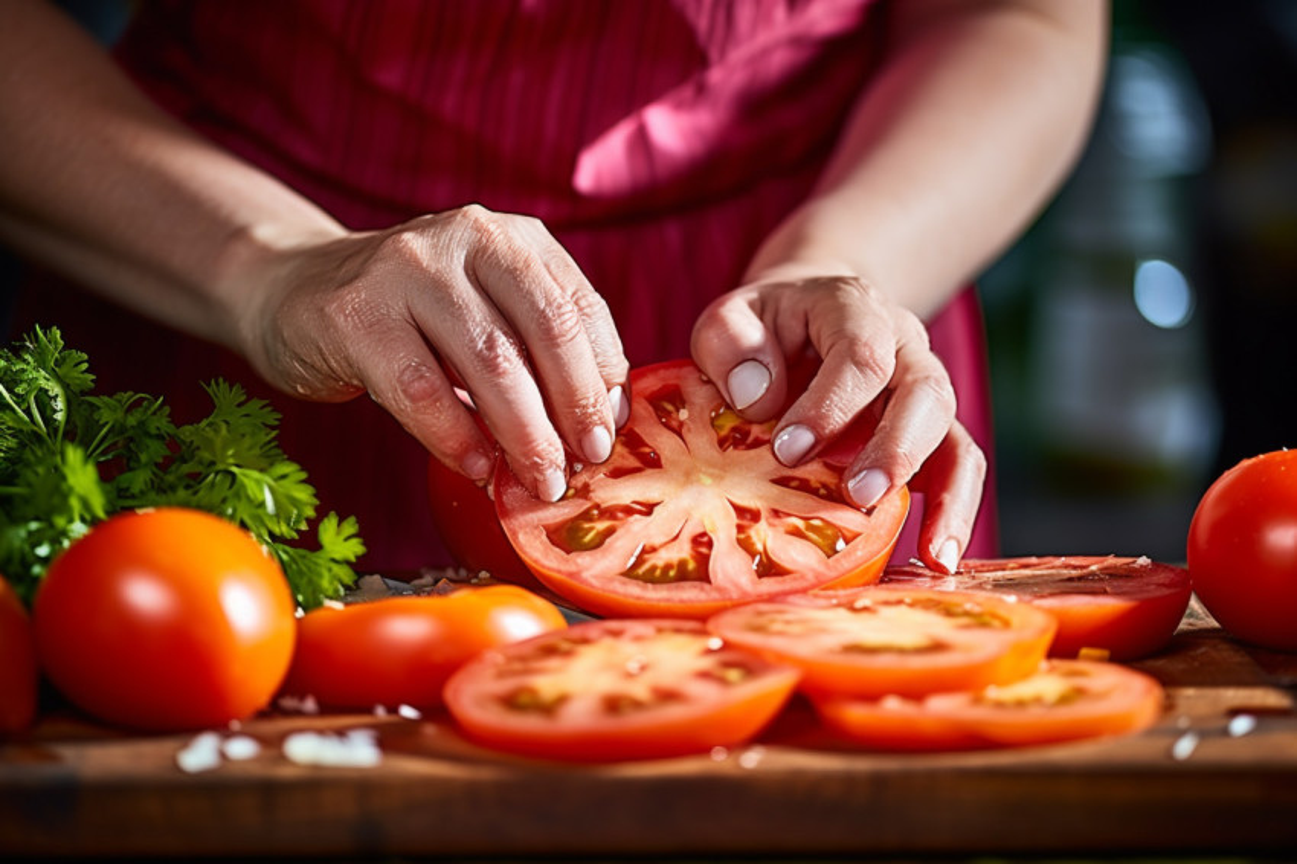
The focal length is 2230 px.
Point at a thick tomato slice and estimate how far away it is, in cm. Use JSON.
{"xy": [696, 513], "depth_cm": 63.7}
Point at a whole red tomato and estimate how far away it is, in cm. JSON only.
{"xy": [408, 643], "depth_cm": 55.6}
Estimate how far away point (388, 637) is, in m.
0.555
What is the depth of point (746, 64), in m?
0.784
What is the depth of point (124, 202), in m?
0.726
